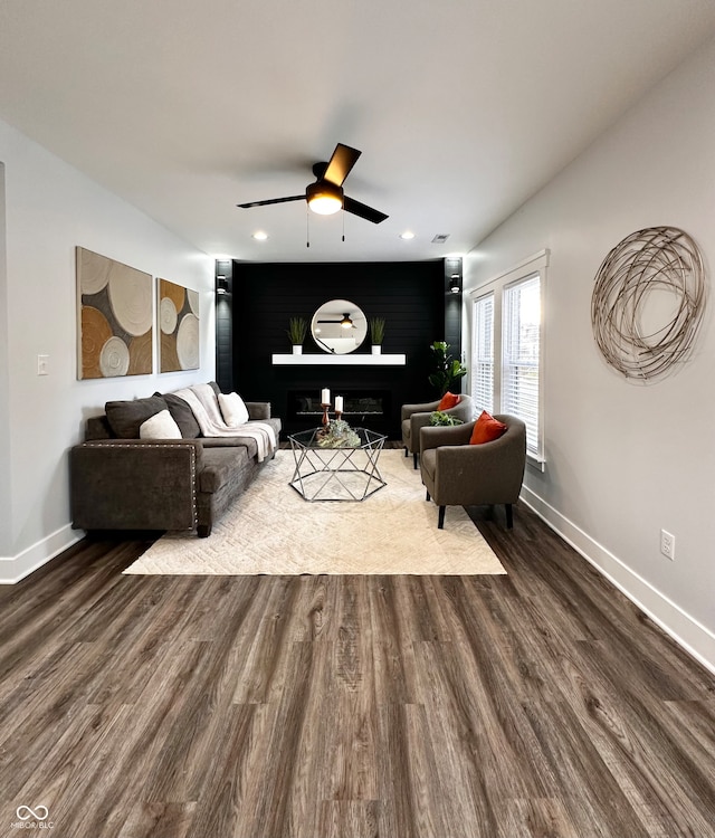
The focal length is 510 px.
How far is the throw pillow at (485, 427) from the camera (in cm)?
389.6
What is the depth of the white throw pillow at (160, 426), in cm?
379.5
